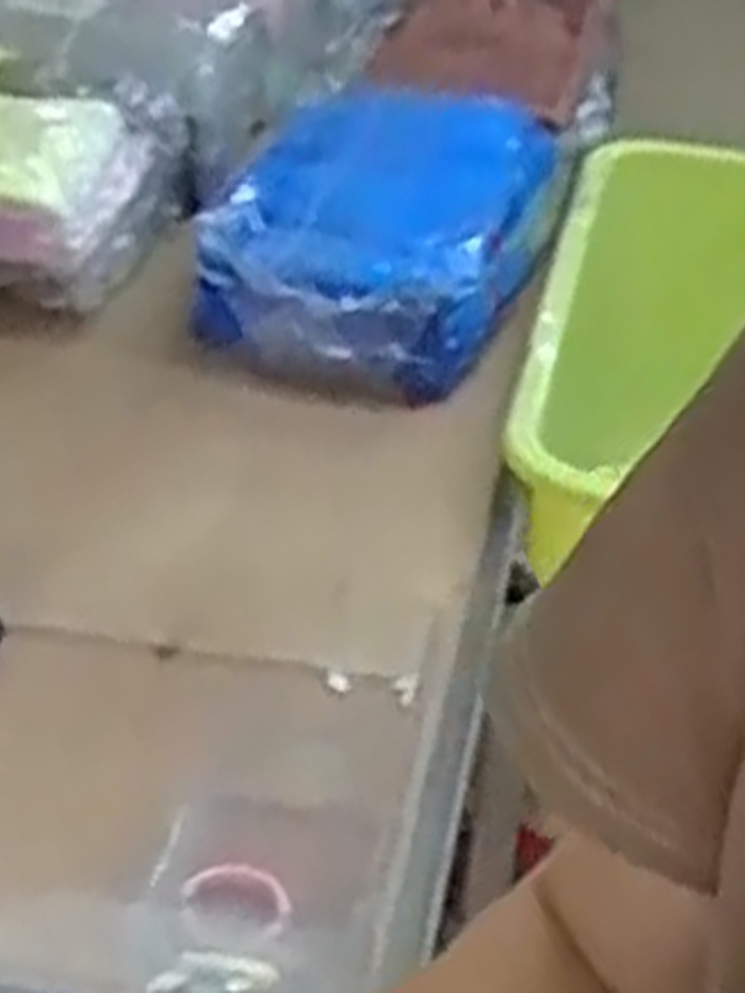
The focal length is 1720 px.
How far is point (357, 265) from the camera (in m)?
1.170
